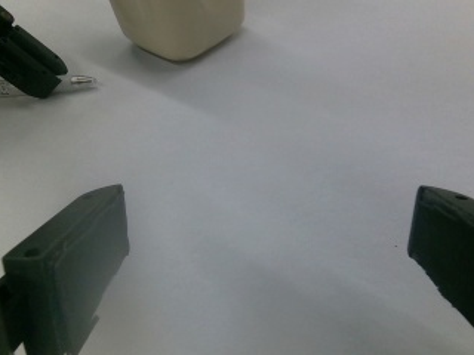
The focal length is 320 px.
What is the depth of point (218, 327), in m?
0.122
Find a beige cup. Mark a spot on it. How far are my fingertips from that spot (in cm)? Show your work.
Where the fingertips would meet: at (263, 195), depth ≈ 11.2 cm
Beige cup: at (177, 27), depth ≈ 21.1 cm
Ahead = object depth - fingertip depth = 21.1 - 11.2 = 9.9 cm
Right of the fingertips ≈ -4.9 cm
Down from the fingertips ≈ -10.5 cm
Total distance = √(ahead² + right² + down²) = √(9.9² + (-4.9)² + (-10.5)²) = 15.2 cm
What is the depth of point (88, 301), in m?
0.072
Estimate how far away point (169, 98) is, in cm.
21.4
